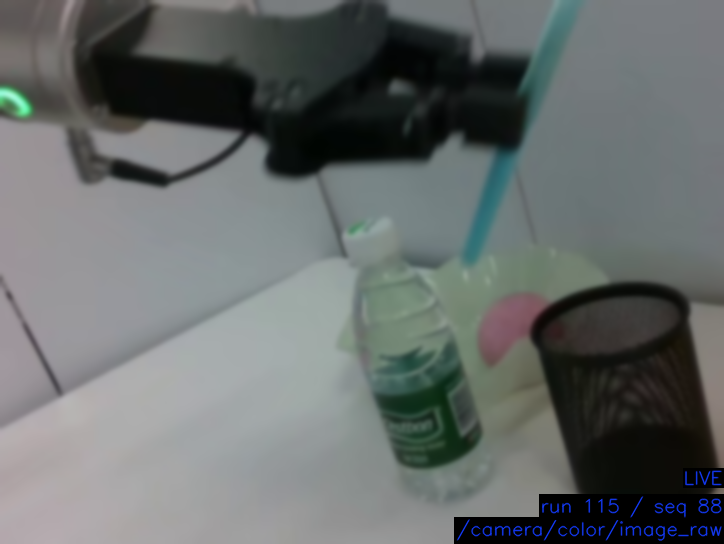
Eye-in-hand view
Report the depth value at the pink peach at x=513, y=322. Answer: Looks like 56.1 centimeters.
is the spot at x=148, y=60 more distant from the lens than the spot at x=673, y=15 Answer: No.
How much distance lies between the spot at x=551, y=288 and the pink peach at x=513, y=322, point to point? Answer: Best guess: 9.5 centimeters.
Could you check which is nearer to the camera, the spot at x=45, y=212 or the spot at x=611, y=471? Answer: The spot at x=611, y=471 is the nearer one.
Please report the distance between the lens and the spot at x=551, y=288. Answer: About 63.9 centimeters from the camera.
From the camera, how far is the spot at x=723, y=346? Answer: The spot at x=723, y=346 sits about 53.1 centimeters away.
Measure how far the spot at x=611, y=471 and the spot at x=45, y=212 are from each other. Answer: Approximately 68.8 centimeters.
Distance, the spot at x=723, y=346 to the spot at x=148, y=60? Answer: It's about 43.0 centimeters.
